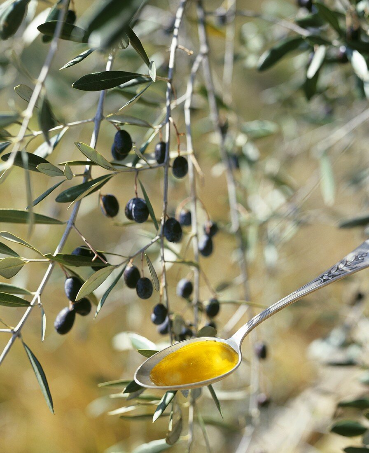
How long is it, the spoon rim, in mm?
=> ~65 millimetres
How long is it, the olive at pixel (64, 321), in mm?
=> ~17 millimetres
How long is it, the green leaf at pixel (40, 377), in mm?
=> ~48 millimetres
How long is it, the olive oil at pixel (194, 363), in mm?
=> ~57 millimetres
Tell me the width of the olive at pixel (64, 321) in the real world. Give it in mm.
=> ~11 millimetres
